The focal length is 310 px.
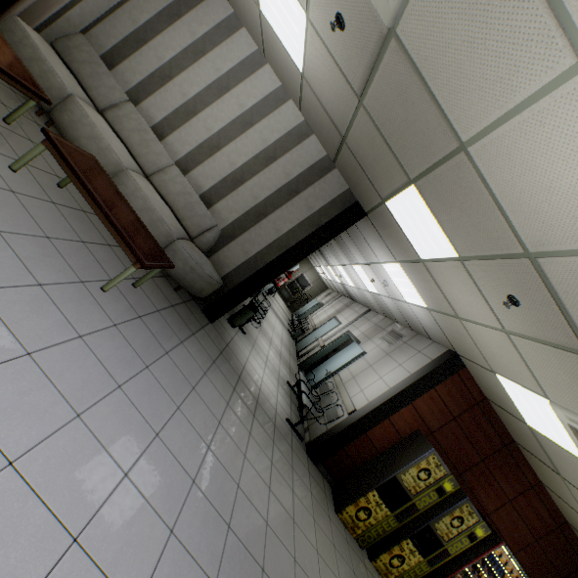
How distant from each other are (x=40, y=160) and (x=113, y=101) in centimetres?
197

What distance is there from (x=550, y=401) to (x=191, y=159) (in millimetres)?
6083

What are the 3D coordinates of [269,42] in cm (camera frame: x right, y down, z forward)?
(-28, -354, 463)

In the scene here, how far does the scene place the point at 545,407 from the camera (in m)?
3.77

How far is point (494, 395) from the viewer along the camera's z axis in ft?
16.9

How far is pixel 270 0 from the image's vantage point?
3816 mm

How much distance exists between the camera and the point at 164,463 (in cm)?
242

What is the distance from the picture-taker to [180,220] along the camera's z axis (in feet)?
17.0

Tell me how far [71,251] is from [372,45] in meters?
3.32

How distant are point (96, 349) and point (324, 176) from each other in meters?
4.28

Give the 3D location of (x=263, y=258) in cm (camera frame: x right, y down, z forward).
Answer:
(-44, -52, 545)

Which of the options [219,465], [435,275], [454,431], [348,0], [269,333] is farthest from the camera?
[269,333]

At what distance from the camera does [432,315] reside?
18.0ft

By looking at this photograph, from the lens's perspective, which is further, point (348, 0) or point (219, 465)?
point (219, 465)

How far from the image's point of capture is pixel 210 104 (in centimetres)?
529

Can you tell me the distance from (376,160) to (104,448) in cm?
391

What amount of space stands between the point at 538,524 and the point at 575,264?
660 centimetres

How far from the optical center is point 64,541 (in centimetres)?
151

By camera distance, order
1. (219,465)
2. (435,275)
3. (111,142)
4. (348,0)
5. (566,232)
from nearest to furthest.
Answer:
1. (566,232)
2. (348,0)
3. (219,465)
4. (435,275)
5. (111,142)

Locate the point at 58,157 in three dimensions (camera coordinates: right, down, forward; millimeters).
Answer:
(-2231, -1262, 3104)

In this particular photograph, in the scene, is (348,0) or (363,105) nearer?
(348,0)

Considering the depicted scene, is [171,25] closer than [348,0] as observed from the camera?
No

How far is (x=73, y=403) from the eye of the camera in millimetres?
2055
